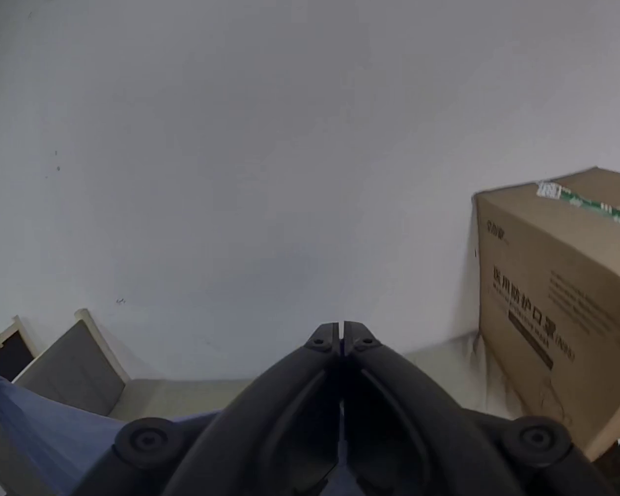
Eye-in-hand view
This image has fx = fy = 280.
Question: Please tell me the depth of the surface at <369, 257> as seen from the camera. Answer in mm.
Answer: About 783 millimeters

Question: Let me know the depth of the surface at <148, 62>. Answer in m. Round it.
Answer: About 0.61 meters

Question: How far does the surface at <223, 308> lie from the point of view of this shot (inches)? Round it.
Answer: About 35 inches

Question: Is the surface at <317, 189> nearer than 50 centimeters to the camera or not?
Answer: No

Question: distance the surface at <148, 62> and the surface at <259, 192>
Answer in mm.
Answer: About 527 millimeters

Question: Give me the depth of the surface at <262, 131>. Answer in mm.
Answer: About 672 millimeters

